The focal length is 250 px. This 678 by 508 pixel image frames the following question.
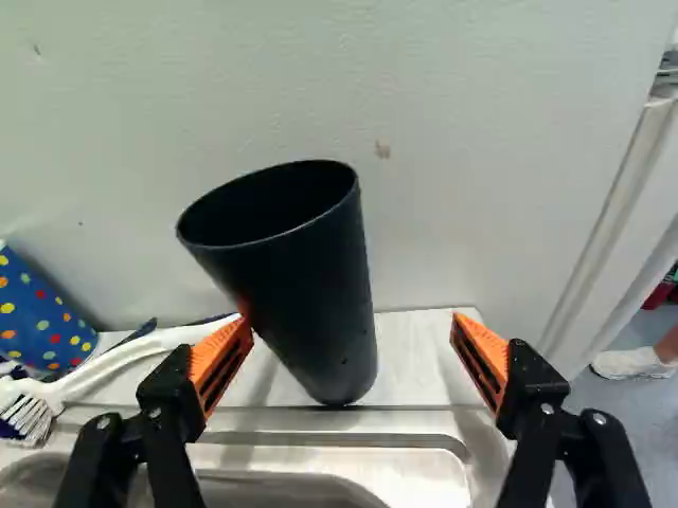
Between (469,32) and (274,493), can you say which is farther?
(274,493)

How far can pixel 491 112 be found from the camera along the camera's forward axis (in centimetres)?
15.3

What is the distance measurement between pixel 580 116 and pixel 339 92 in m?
0.148

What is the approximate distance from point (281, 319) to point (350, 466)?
13.3 cm

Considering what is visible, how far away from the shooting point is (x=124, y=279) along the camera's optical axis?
0.271 metres

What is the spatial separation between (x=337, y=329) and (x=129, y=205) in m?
0.216

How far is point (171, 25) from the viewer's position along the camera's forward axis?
13.6 cm

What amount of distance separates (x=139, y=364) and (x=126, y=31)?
29.1 cm

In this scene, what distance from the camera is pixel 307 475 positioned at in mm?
174

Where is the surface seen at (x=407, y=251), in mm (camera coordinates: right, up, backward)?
(51, 12, -219)

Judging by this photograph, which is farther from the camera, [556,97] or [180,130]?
[180,130]

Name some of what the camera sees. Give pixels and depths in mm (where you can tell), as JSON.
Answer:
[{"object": "polka-dot cup", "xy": [42, 319]}, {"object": "black tumbler", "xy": [308, 287]}, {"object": "white wall", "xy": [477, 139], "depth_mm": 162}, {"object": "dish brush", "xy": [118, 365], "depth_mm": 259}]

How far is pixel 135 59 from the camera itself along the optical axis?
14.7 centimetres

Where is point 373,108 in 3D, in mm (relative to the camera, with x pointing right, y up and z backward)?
(15, 96, -155)

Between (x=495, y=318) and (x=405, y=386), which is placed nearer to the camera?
(x=405, y=386)

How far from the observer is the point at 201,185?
0.643 ft

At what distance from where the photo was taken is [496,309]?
0.253m

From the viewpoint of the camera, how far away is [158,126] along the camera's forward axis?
0.170 m
